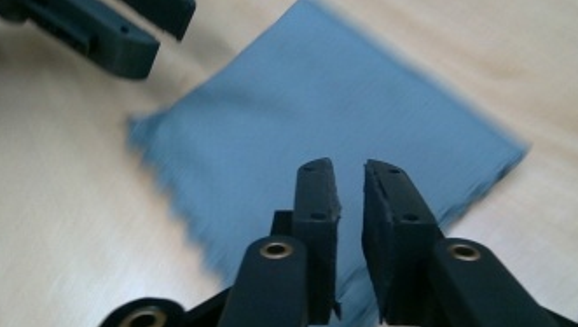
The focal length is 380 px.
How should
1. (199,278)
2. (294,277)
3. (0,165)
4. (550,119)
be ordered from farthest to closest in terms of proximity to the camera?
(0,165), (550,119), (199,278), (294,277)

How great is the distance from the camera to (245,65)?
203 millimetres

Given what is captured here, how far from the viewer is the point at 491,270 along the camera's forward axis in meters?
0.061

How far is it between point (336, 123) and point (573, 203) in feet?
0.326

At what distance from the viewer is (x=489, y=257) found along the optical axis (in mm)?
65

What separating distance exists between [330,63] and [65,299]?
0.153 metres

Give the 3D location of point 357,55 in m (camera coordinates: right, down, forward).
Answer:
(0.036, -0.056, 0.197)

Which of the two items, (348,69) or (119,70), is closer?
(119,70)

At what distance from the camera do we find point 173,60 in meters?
0.212

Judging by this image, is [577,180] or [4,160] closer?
[577,180]

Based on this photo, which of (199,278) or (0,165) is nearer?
(199,278)

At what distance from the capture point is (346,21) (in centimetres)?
21.5

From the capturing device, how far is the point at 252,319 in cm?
5.3

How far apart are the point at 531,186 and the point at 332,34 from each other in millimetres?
126

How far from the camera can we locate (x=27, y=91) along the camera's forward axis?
8.30 inches

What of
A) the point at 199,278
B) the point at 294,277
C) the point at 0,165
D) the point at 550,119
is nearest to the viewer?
the point at 294,277

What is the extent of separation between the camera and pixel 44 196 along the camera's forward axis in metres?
0.169

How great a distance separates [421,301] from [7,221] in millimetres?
168

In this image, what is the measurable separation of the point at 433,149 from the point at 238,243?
0.088 m

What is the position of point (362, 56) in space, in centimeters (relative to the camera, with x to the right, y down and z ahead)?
(3.8, -5.5, 19.6)

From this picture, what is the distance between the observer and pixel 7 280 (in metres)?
0.147

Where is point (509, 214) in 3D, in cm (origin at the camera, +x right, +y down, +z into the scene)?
(8.3, 1.9, 13.6)

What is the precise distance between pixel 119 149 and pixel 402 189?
0.460ft
